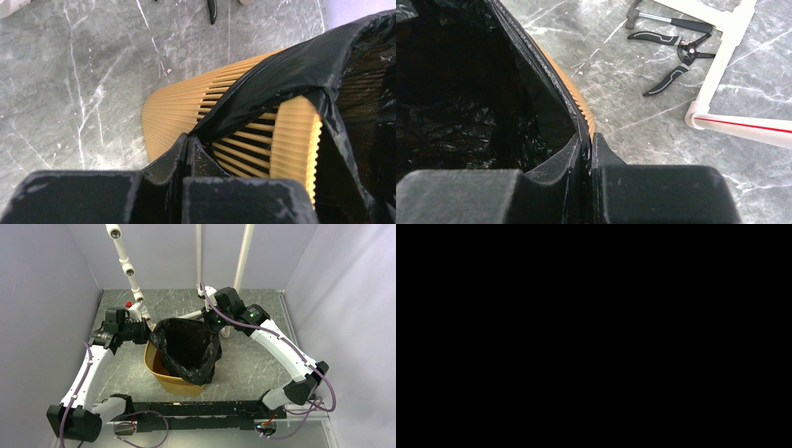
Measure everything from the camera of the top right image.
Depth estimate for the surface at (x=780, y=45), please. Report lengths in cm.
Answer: 39.3 centimeters
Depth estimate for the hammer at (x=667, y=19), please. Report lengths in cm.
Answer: 39.6 centimeters
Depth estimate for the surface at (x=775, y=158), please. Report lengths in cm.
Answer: 40.1 centimeters
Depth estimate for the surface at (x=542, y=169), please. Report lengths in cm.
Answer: 7.9 centimeters
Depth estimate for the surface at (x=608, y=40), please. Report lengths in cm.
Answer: 41.5 centimeters
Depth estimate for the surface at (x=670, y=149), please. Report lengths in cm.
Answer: 41.5 centimeters
